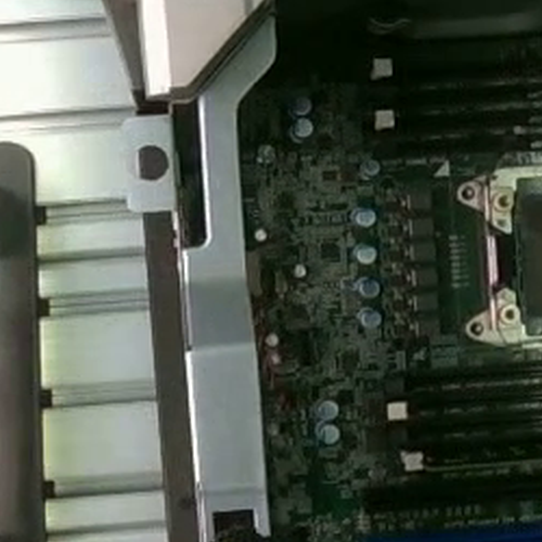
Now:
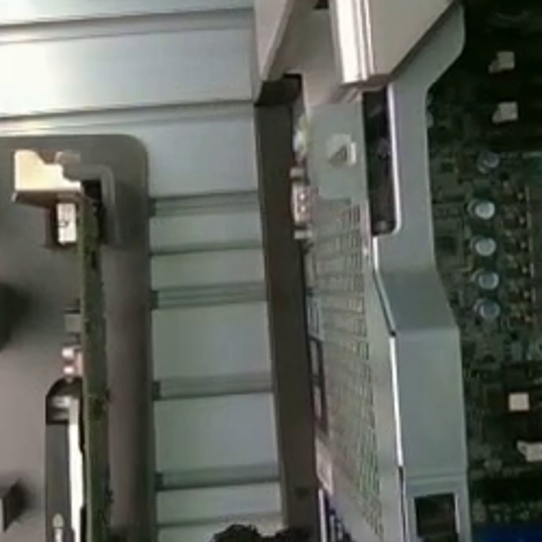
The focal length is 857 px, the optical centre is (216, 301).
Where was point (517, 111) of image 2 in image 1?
[394, 119]
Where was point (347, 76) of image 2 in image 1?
[152, 89]
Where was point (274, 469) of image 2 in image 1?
[159, 478]
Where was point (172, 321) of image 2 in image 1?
[69, 329]
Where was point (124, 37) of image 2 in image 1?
[11, 45]
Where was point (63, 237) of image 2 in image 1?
out of view
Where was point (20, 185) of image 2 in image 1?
out of view
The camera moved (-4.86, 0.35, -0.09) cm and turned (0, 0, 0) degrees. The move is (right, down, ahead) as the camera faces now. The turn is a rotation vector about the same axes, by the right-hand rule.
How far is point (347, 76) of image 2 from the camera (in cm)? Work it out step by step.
Same point in image 1: (152, 89)
Lens distortion: small
Corrected for the turn = (152, 89) rotated by (0, 0, 0) degrees = (152, 89)
Shift in x = 152 - 347 = -195 px
Pixels from centre = 152 - 216 = -64 px
Depth = (focal length * move right - pixels from centre * move ahead) / shift = (857 * (-4.86) - (-64) * (-0.09)) / (-195) = (-4165.02 - 5.76) / (-195) = -4170.78 / (-195) = 21.4 cm
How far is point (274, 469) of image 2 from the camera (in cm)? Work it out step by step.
Same point in image 1: (159, 478)
Lens distortion: small
Corrected for the turn = (159, 478) rotated by (0, 0, 0) degrees = (159, 478)
Shift in x = 159 - 274 = -115 px
Pixels from centre = 159 - 216 = -57 px
Depth = (focal length * move right - pixels from centre * move ahead) / shift = (857 * (-4.86) - (-57) * (-0.09)) / (-115) = (-4165.02 - 5.13) / (-115) = -4170.15 / (-115) = 36.3 cm
